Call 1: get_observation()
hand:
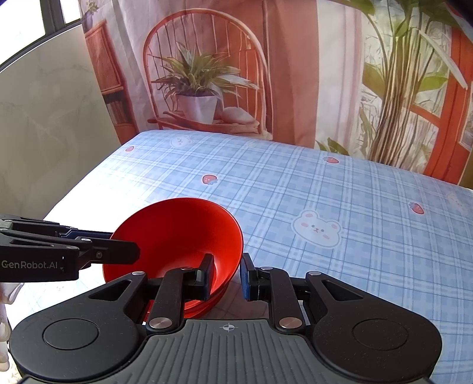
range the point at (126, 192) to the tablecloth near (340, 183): 37.1 centimeters
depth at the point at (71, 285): 24.9 centimeters
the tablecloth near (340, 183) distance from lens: 32.1 centimeters
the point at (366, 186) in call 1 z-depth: 30.9 centimeters
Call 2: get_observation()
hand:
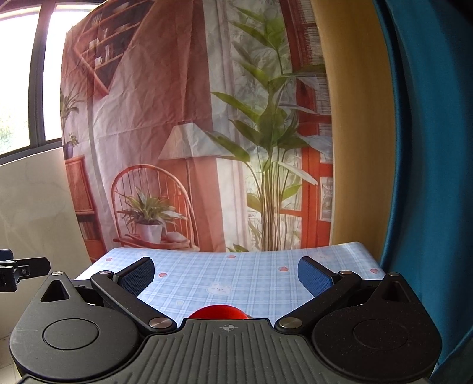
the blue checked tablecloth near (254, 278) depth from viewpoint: 57.9 centimeters
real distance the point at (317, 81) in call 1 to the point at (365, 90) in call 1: 10.5 centimeters
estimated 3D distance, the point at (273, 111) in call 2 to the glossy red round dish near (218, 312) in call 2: 59.2 centimeters
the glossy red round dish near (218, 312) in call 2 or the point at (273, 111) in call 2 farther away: the point at (273, 111) in call 2
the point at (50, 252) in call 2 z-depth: 98.2 centimeters
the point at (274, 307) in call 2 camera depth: 45.8 centimeters
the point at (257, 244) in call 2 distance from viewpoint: 81.0 centimeters
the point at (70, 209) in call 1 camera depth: 36.7 centimeters
